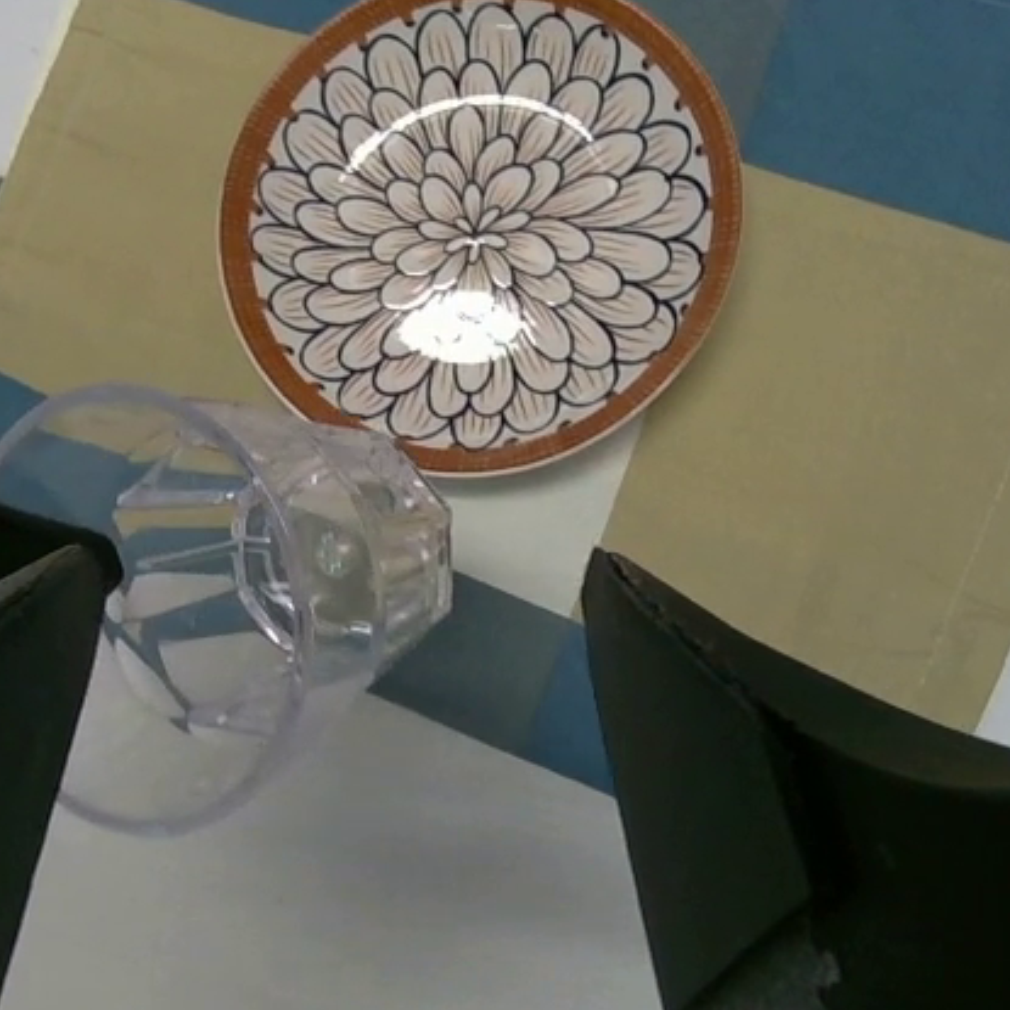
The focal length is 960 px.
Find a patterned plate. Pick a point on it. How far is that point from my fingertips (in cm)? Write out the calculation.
Where the fingertips would meet: at (340, 576), depth ≈ 14.9 cm
Patterned plate: at (485, 186), depth ≈ 39.8 cm
Ahead = object depth − fingertip depth = 39.8 − 14.9 = 24.9 cm
Right of the fingertips ≈ 5.0 cm
Down from the fingertips ≈ -13.5 cm
Distance = √(ahead² + right² + down²) = √(24.9² + 5.0² + (-13.5)²) = 28.8 cm
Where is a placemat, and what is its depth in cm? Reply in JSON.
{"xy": [853, 473], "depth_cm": 36.3}
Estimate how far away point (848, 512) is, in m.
0.362
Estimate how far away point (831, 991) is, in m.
0.074
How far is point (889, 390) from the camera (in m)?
0.363
